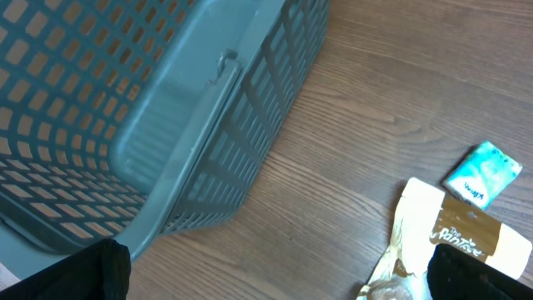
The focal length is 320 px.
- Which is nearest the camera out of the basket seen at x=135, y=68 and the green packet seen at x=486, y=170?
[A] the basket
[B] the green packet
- [B] the green packet
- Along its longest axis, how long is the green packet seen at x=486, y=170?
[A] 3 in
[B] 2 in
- [A] 3 in
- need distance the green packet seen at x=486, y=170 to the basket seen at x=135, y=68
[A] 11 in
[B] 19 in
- [B] 19 in
